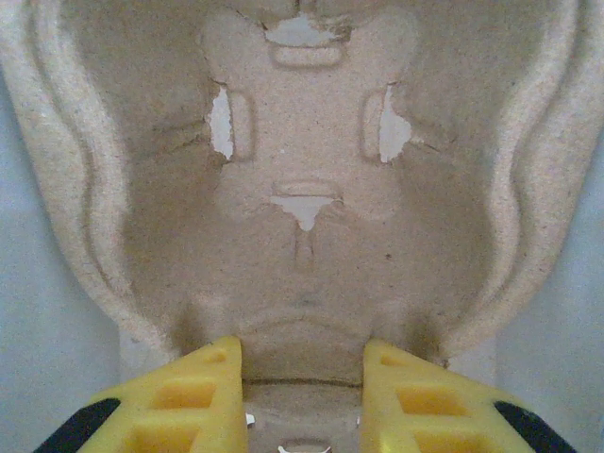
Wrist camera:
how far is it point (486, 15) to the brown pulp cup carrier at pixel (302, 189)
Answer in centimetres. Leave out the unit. 6.2
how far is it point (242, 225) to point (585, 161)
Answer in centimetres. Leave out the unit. 8.2
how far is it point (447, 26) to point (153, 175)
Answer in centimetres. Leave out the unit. 7.4
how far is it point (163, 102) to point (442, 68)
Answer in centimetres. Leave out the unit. 6.5
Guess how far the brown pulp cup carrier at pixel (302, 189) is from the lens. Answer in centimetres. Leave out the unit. 11.3
